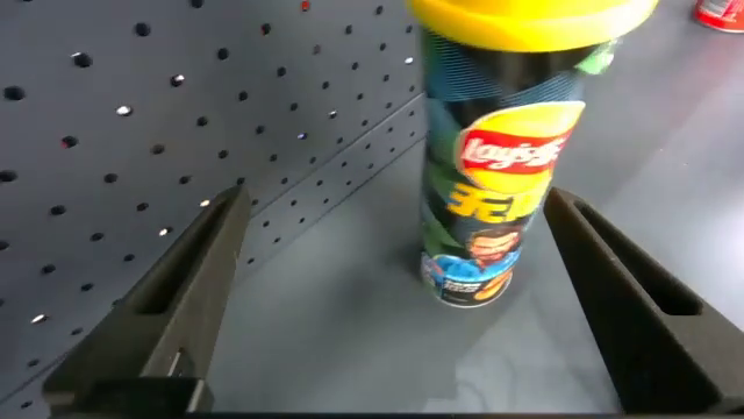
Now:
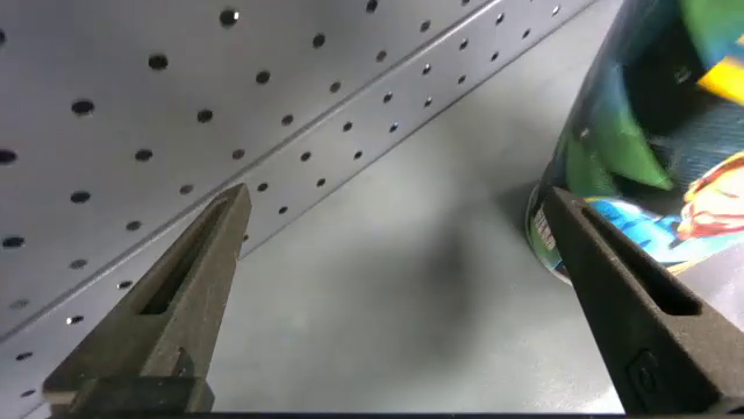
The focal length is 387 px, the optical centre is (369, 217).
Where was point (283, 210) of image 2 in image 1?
[251, 260]
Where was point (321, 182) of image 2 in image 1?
[277, 239]
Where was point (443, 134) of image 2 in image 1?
[362, 202]
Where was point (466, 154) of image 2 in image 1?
[378, 215]
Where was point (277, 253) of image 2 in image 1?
[246, 293]
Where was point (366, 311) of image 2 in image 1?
[313, 328]
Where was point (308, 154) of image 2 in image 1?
[268, 222]
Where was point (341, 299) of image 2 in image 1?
[294, 322]
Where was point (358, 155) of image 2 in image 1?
[302, 220]
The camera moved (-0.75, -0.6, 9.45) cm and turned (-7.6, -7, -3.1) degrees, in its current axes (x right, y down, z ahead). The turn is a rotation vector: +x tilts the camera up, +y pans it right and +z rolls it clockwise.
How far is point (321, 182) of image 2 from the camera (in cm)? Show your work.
Same point in image 1: (277, 239)
Lens distortion: small
Without the rotation = (277, 239) rotated by (7.6, 7, 3.1) degrees = (326, 184)
Parallax in x = 326 − 321 = 5 px, too small to triangulate
Estimated depth ≈ 21.3 cm
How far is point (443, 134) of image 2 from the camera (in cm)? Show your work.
Same point in image 1: (362, 202)
Lens distortion: small
Without the rotation = (362, 202) rotated by (7.6, 7, 3.1) degrees = (412, 151)
Parallax in x = 412 − 443 = -31 px
Pixels from centre = 412 − 369 = 43 px
Depth = (focal length × move right − pixels from centre × move ahead) / parallax = (387 × (-0.75) − 43 × 9.45) / (-31) = (-290.25 − 406.35) / (-31) = -696.6 / (-31) = 22.5 cm
